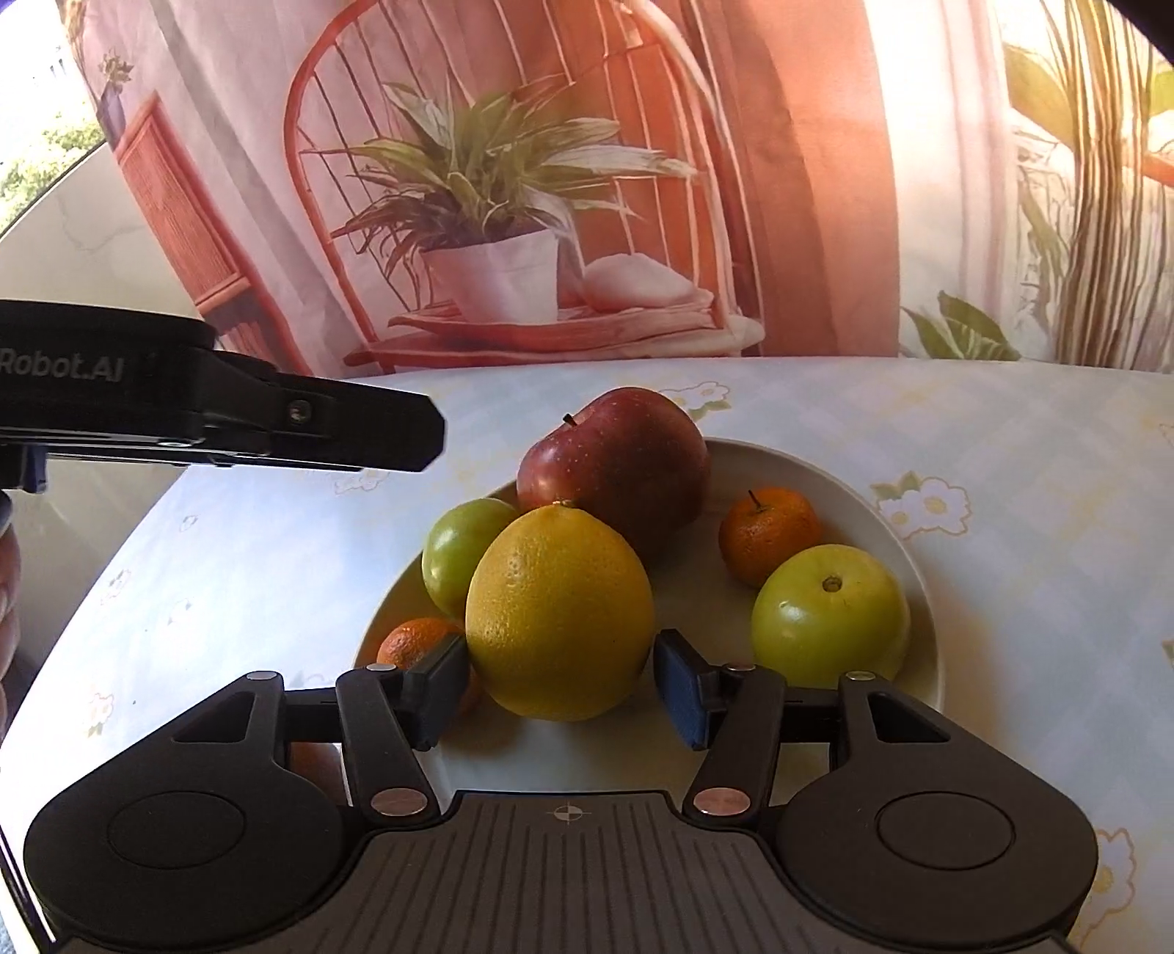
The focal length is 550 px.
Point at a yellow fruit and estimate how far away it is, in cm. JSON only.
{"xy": [560, 624], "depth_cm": 12.3}
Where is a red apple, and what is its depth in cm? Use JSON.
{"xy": [629, 459], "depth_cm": 17.4}
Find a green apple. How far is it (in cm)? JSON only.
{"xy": [829, 614], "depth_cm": 12.7}
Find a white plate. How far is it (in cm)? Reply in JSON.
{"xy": [495, 750], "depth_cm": 17.3}
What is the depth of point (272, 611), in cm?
26.7
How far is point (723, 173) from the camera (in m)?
0.31
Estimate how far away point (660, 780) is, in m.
0.15
